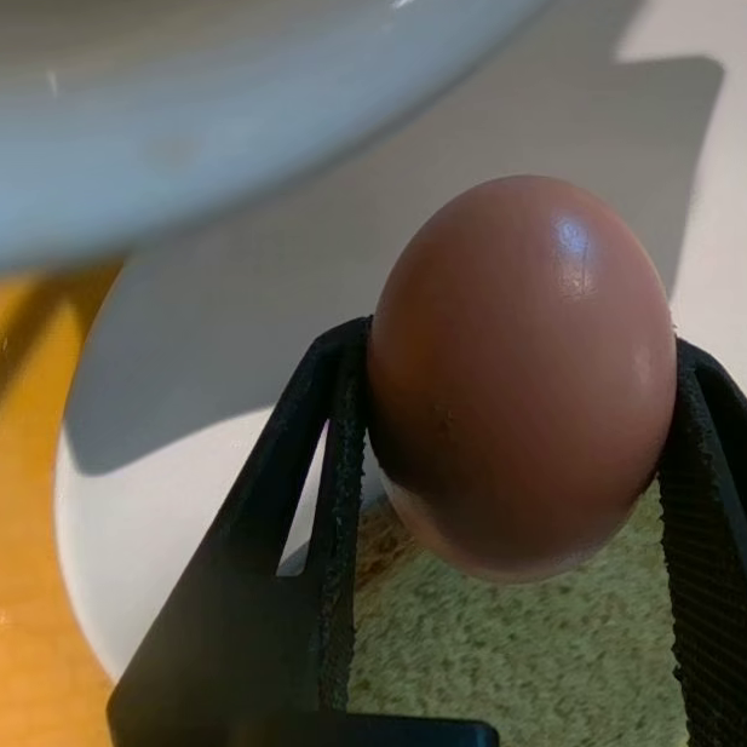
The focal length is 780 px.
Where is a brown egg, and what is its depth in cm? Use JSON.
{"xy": [522, 334], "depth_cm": 9.5}
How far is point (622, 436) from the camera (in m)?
0.099
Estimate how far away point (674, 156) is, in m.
0.136
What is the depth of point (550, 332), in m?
0.095
